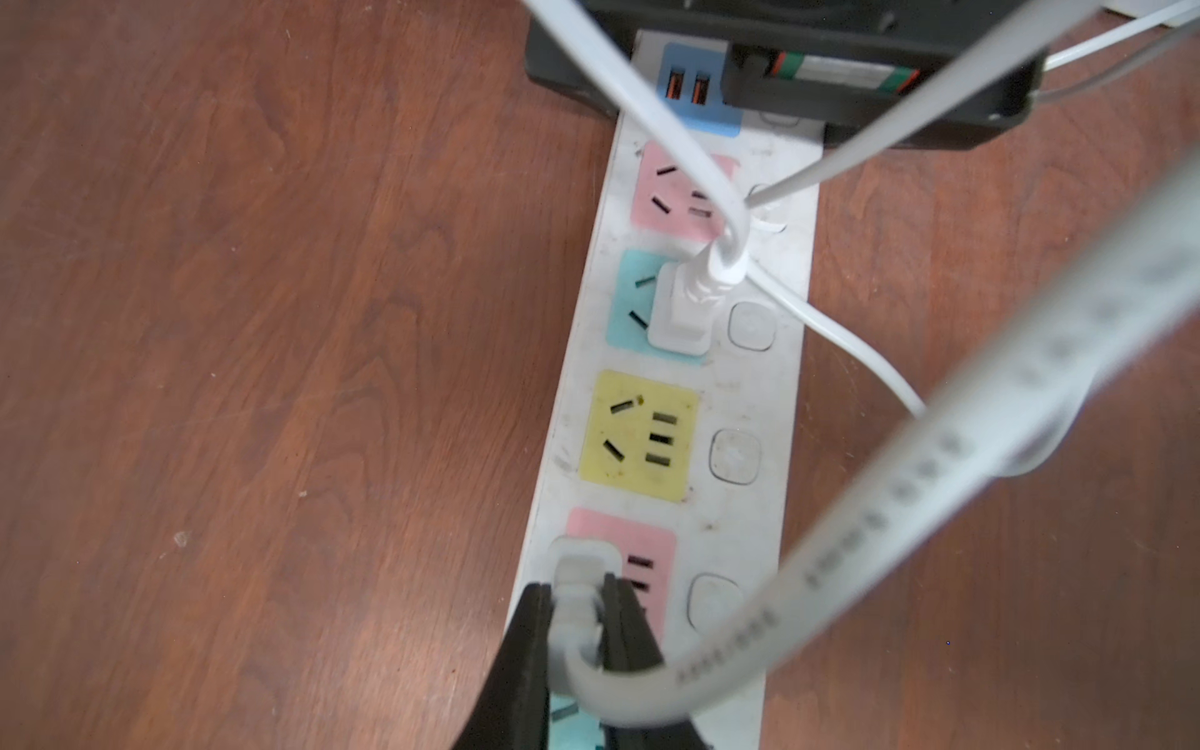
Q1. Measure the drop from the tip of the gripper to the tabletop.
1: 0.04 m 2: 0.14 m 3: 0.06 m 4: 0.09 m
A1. 3: 0.06 m

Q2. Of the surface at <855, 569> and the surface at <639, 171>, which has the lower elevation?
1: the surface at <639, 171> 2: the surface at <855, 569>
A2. 1: the surface at <639, 171>

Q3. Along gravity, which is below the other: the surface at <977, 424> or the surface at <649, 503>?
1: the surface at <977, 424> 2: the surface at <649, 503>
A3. 2: the surface at <649, 503>

